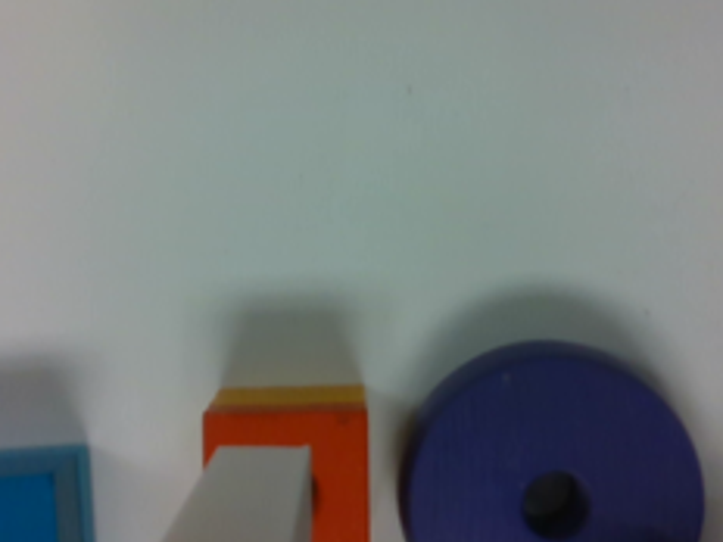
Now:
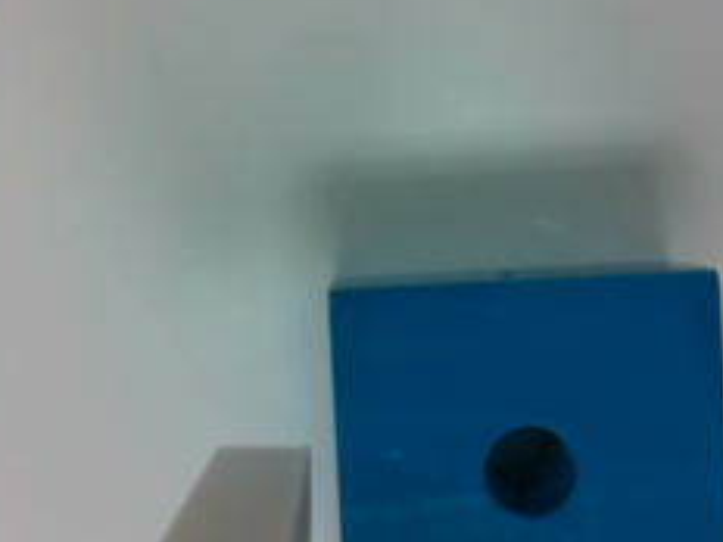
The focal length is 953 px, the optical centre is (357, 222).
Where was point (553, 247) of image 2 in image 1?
[0, 434]
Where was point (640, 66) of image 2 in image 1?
[63, 294]
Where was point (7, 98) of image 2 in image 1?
out of view
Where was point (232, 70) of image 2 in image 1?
out of view
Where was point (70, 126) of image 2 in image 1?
out of view
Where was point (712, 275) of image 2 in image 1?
on the gripper
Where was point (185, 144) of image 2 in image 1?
out of view
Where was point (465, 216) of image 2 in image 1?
out of view
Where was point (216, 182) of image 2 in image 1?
out of view
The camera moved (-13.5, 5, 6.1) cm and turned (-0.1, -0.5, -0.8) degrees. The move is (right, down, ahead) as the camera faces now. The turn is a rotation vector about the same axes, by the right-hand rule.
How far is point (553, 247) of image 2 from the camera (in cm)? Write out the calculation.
Match in image 1: (0, 434)
Lens distortion: small
Corrected for the turn = (0, 434) rotated by (0.1, 0.5, 0.8) degrees = (7, 427)
Parallax in x = 7 − 553 = -546 px
Pixels from centre = 7 − 357 = -350 px
Depth = (focal length × move right − pixels from centre × move ahead) / parallax = (953 × (-13.5) − (-350) × 6.1) / (-546) = (-12865.5 − (-2135)) / (-546) = -10730.5 / (-546) = 19.7 cm
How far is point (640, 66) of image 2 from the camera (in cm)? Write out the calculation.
Match in image 1: (63, 294)
Lens distortion: small
Corrected for the turn = (63, 294) rotated by (0.1, 0.5, 0.8) degrees = (71, 288)
Parallax in x = 71 − 640 = -569 px
Pixels from centre = 71 − 357 = -286 px
Depth = (focal length × move right − pixels from centre × move ahead) / parallax = (953 × (-13.5) − (-286) × 6.1) / (-569) = (-12865.5 − (-1744.6)) / (-569) = -11120.9 / (-569) = 19.5 cm
